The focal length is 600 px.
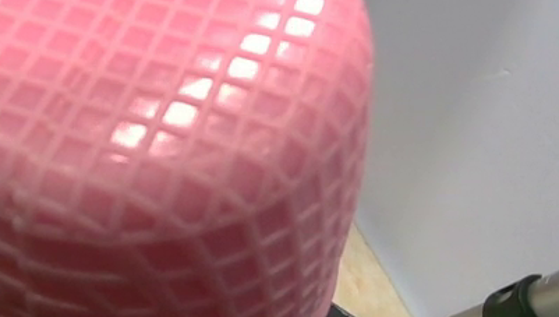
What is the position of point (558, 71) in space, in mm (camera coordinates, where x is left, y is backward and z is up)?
(-301, -720, 95)

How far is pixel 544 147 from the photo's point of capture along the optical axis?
28.31 inches

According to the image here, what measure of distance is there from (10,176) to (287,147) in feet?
0.08

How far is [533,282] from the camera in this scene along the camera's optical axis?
0.45 metres

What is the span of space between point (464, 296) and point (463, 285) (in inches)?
0.51

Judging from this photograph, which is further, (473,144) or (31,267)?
(473,144)

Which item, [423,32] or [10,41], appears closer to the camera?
[10,41]

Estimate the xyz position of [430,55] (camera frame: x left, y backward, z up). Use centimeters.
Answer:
(-19.1, -82.8, 13.4)

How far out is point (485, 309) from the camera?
47.1 centimetres

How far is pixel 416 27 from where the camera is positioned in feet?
2.78

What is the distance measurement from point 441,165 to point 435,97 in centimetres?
8.9

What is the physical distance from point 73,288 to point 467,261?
751 mm

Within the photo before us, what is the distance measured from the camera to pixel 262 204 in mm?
55

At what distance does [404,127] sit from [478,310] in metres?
0.39

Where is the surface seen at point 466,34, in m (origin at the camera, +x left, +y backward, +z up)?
(-0.228, -0.799, 0.155)

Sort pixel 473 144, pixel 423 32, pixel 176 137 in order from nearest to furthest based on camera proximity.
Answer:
pixel 176 137, pixel 473 144, pixel 423 32

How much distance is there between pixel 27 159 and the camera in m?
0.05

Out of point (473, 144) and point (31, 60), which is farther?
point (473, 144)

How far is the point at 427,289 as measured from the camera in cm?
78.6

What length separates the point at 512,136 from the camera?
744 millimetres

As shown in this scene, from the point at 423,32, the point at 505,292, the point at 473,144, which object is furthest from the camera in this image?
the point at 423,32

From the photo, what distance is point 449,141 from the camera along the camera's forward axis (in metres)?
0.79
